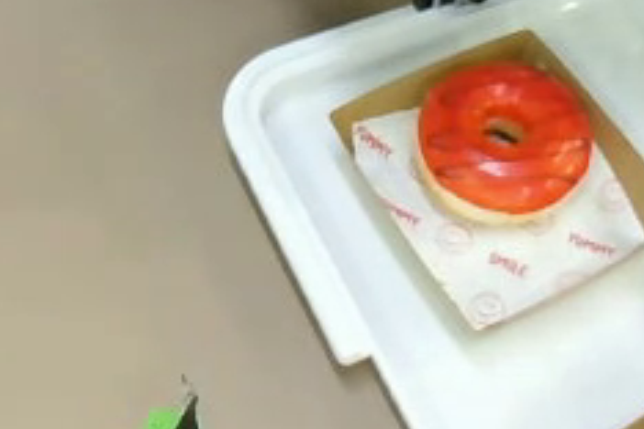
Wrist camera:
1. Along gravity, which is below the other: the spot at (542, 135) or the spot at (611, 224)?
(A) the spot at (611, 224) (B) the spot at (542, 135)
A
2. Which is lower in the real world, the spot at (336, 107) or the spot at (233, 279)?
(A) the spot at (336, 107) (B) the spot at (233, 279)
B
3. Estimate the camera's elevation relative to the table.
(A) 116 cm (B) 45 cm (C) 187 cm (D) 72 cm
B
